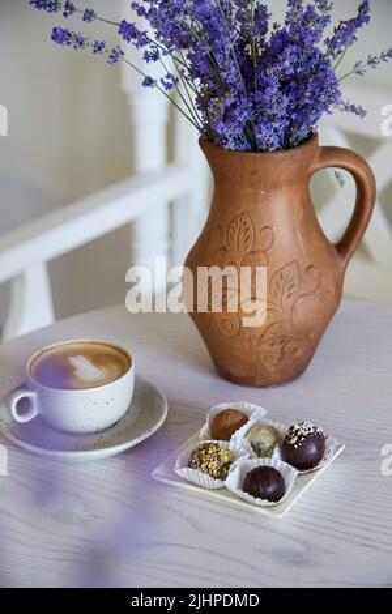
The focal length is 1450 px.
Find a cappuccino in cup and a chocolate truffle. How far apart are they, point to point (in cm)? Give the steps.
Cappuccino in cup: pixel (76, 387), depth ≈ 129.1 cm
Chocolate truffle: pixel (303, 446), depth ≈ 123.7 cm
Offset across the image ≈ 20.4 cm
Depth offset = 129.1 − 123.7 = 5.4 cm
Straight-line distance = √(offset across the image² + depth offset²) = √(20.4² + 5.4²) = 21.1 cm
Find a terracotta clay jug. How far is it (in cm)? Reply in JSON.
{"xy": [282, 247], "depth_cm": 133.0}
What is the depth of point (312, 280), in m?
1.35
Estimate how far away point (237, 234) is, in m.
1.33
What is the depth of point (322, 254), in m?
1.36
